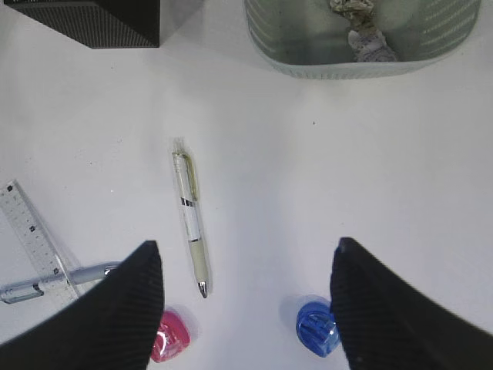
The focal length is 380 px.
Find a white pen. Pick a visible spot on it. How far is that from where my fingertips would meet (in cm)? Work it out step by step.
Where the fingertips would meet: at (244, 249), depth ≈ 12.1 cm
White pen: at (186, 175), depth ≈ 35.2 cm
Ahead = object depth - fingertip depth = 35.2 - 12.1 = 23.1 cm
Right of the fingertips ≈ -5.7 cm
Down from the fingertips ≈ -2.1 cm
Distance = √(ahead² + right² + down²) = √(23.1² + (-5.7)² + (-2.1)²) = 23.9 cm
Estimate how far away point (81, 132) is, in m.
0.38
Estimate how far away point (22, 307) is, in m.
0.39
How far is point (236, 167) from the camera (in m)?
0.35
